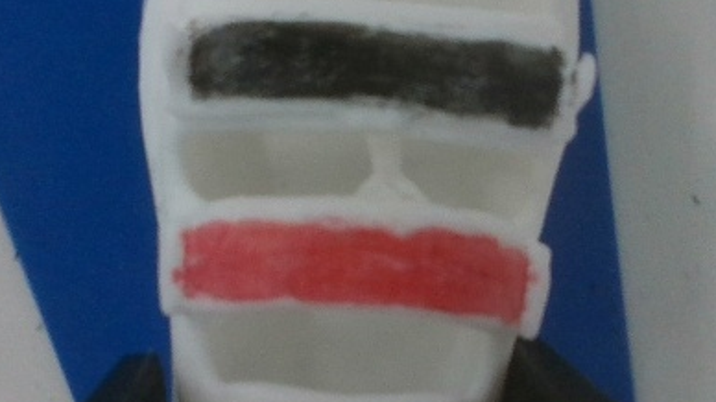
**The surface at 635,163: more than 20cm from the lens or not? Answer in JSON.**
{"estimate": false}

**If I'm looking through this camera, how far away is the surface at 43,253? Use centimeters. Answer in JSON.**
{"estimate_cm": 14.7}

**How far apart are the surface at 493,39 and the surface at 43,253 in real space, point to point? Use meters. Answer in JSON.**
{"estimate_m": 0.095}

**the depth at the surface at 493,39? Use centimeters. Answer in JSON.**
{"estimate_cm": 8.8}

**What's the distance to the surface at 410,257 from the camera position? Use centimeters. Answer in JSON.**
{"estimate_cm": 8.6}

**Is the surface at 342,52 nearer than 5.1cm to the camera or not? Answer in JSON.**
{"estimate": false}

